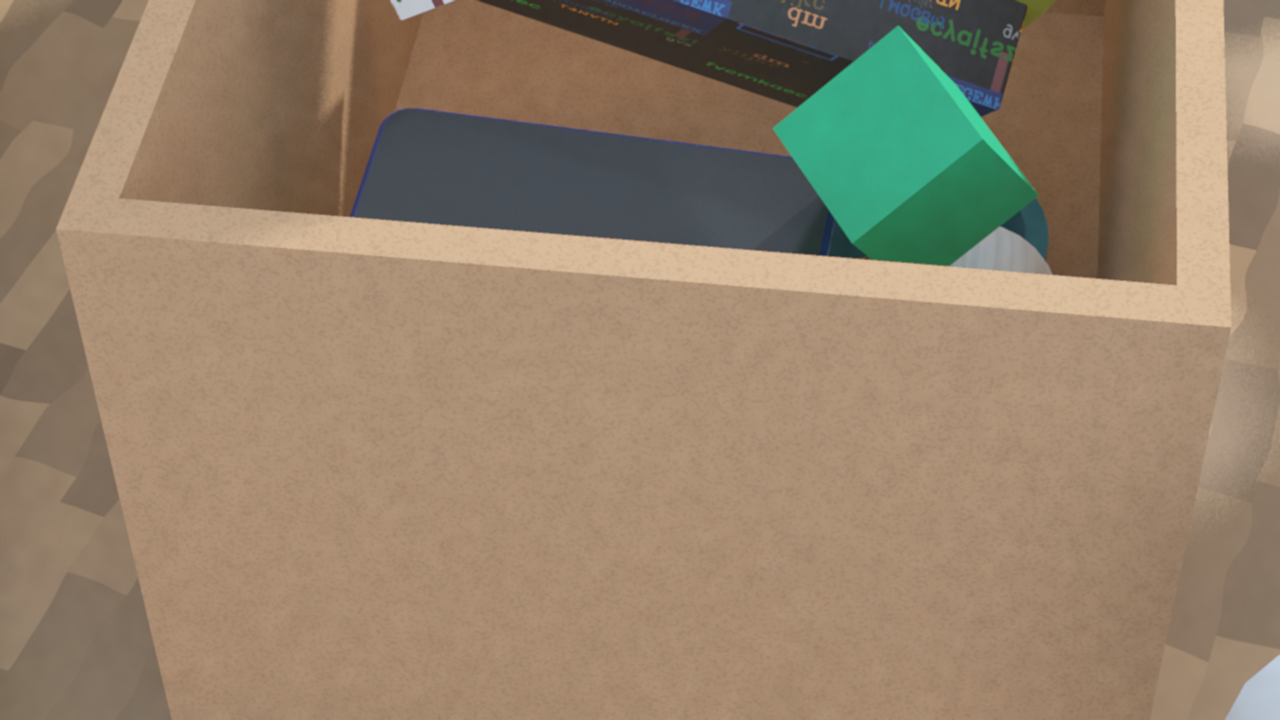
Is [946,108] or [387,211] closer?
[946,108]

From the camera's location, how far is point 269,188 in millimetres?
867

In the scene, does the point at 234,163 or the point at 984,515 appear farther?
the point at 234,163

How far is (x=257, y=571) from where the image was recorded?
31.24 inches

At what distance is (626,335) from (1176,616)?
273 mm

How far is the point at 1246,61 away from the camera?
1076mm

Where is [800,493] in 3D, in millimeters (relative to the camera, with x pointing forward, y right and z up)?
(736, 44, -36)

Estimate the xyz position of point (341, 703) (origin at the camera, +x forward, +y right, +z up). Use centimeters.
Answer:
(83.6, -9.2, -10.6)

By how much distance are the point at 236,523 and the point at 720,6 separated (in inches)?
9.31

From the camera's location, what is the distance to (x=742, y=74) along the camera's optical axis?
0.948m

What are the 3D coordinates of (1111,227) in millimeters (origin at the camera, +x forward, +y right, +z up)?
(938, 164, 46)

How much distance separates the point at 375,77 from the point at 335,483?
0.961ft

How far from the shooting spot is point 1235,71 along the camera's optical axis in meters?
1.072

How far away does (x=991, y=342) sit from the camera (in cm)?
68.4

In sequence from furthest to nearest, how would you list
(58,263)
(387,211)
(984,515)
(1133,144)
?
1. (58,263)
2. (1133,144)
3. (387,211)
4. (984,515)

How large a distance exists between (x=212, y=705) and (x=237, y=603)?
5.5 centimetres

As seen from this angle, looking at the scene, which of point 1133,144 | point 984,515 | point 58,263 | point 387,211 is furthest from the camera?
point 58,263

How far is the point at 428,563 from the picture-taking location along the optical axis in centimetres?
78.0

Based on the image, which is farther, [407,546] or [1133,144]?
[1133,144]

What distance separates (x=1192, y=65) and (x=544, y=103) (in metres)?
0.373

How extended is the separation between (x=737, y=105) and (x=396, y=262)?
38.6cm

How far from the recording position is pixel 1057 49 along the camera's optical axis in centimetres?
107.8

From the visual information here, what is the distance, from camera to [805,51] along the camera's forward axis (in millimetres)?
890
